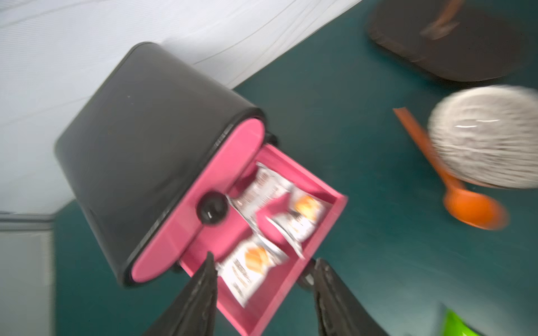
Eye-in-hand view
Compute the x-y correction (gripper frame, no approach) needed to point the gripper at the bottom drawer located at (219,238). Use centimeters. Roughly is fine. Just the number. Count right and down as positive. [-6, 10]
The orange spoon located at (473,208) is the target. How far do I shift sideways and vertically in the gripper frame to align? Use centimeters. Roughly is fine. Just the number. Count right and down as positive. [25, 6]
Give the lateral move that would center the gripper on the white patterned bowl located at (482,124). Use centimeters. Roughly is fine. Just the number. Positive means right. 26
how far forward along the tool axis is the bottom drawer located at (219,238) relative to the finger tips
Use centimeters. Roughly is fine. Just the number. 11
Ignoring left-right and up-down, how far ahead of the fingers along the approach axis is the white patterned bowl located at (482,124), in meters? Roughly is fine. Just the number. 0.16
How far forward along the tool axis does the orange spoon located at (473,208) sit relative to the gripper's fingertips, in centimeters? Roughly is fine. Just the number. 12
